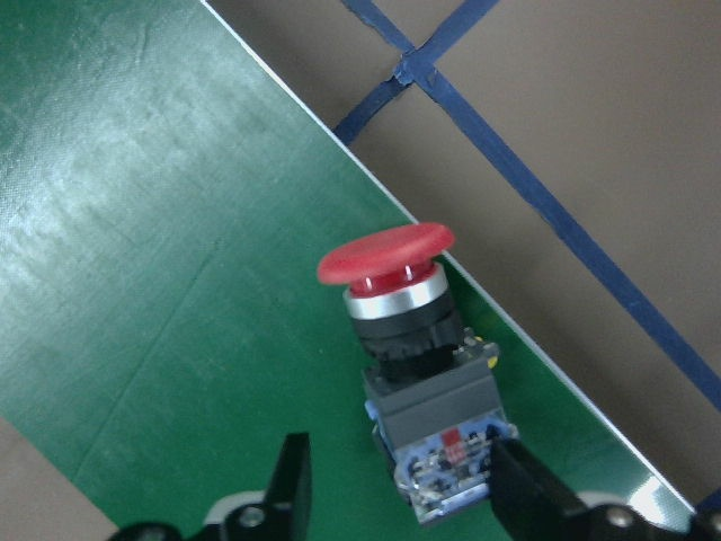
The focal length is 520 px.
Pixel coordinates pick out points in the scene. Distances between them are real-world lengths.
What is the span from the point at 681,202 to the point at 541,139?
0.216ft

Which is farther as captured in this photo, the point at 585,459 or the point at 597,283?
the point at 597,283

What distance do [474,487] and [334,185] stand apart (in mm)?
99

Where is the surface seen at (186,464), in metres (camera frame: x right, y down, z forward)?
(-0.061, 0.067, 0.181)

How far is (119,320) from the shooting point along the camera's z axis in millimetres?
176

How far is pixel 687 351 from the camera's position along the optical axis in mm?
234

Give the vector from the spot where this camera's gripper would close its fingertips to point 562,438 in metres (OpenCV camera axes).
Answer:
(0.054, -0.002, 0.013)

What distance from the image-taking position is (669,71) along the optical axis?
217 mm

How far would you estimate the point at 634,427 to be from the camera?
0.790ft

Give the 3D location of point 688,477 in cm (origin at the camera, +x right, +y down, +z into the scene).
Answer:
(15.2, 9.6, 24.2)

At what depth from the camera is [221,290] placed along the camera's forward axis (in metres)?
0.172

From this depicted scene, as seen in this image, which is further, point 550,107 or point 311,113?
point 550,107

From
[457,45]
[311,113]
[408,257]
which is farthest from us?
[457,45]

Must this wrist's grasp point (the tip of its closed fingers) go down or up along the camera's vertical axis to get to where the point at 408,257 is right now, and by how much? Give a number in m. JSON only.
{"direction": "up", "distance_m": 0.061}

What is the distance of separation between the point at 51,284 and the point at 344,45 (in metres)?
0.148

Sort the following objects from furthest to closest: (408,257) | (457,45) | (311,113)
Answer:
(457,45), (311,113), (408,257)

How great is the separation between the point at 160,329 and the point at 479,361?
0.105m

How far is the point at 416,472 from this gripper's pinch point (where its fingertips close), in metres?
0.012

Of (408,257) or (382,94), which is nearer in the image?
(408,257)

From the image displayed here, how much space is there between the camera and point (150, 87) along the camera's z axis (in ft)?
0.536

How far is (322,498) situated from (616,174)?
17.7 cm

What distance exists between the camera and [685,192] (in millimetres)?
224

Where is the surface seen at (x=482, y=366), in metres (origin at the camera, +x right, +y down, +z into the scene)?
(0.033, 0.027, 0.146)

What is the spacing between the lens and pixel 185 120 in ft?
0.539

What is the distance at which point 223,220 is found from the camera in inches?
6.64

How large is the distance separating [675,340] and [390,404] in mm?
159

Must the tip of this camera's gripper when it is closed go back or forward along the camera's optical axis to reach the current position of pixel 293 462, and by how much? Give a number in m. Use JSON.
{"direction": "back", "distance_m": 0.025}
